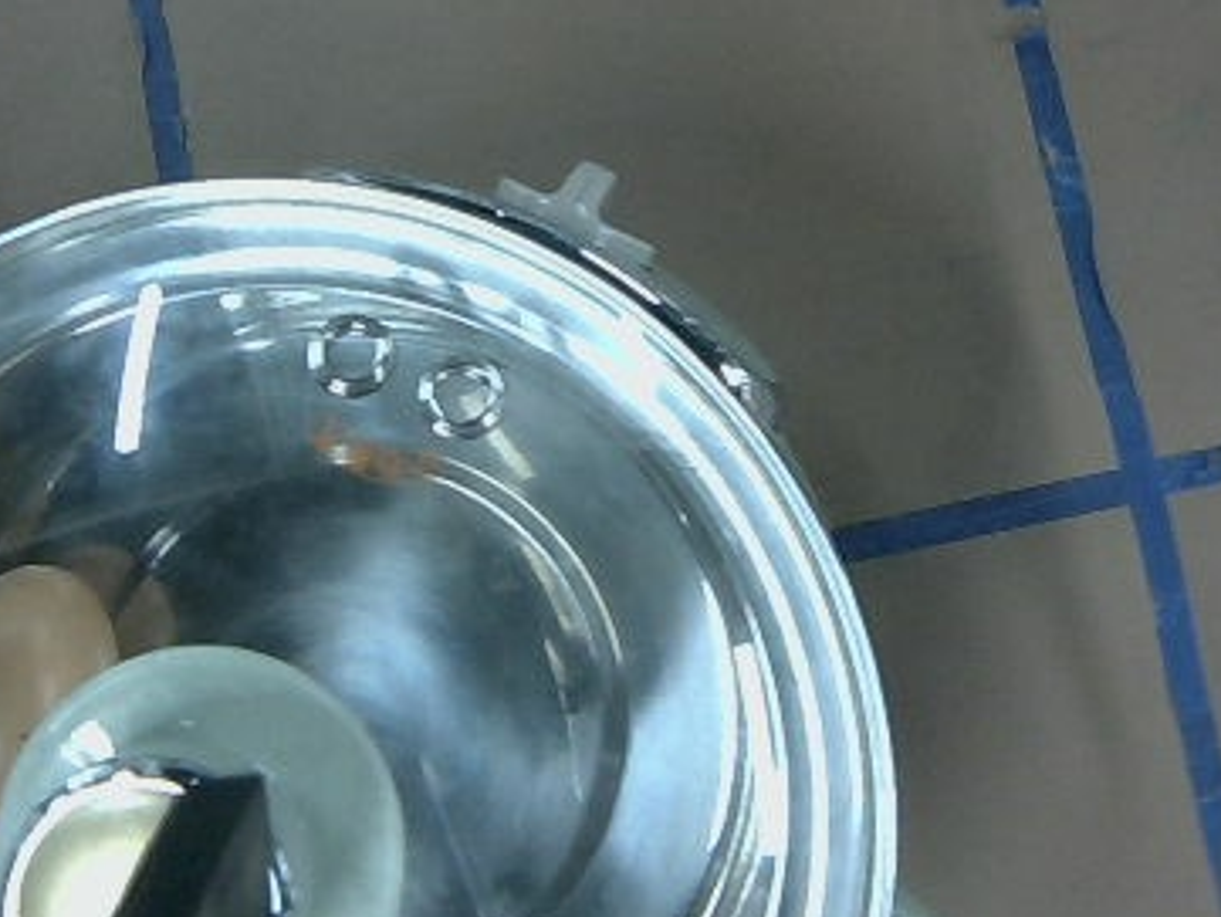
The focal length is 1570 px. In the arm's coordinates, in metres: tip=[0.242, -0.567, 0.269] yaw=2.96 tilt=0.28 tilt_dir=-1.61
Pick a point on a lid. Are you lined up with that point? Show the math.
Lid: at (360, 438)
Going straight down, the gripper lands at: (717, 646)
Error right in the picture: about -0.084 m
Error up in the picture: about 0.046 m
Picture right, in the arm's axes = (cos(yaw), sin(yaw)) = (cos(2.96), sin(2.96)) = (-0.984, 0.181)
Picture up, in the arm's axes = (-sin(yaw), cos(yaw)) = (-0.181, -0.984)
Move = error right * picture right + error up * picture up = -0.084 * (-0.984, 0.181) + 0.046 * (-0.181, -0.984) = (0.074, -0.060) m
Goal = tip + move = (0.242, -0.567) + (0.074, -0.060) = (0.316, -0.627) m
Length of the move = sqrt(0.074^2 + (-0.060)^2) = 0.095 m
Lined up (within 0.02 m)? 0.095 >= 0.02, so no
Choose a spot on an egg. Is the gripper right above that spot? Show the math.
Egg: at (28, 637)
Going straight down, the gripper lands at: (717, 646)
Error right in the picture: about -0.157 m
Error up in the picture: about 0.002 m
Picture right, in the arm's axes = (cos(yaw), sin(yaw)) = (cos(2.96), sin(2.96)) = (-0.984, 0.181)
Picture up, in the arm's axes = (-sin(yaw), cos(yaw)) = (-0.181, -0.984)
Move = error right * picture right + error up * picture up = -0.157 * (-0.984, 0.181) + 0.002 * (-0.181, -0.984) = (0.154, -0.030) m
Goal = tip + move = (0.242, -0.567) + (0.154, -0.030) = (0.396, -0.597) m
Length of the move = sqrt(0.154^2 + (-0.030)^2) = 0.157 m
Lined up (within 0.02 m)? 0.157 >= 0.02, so no
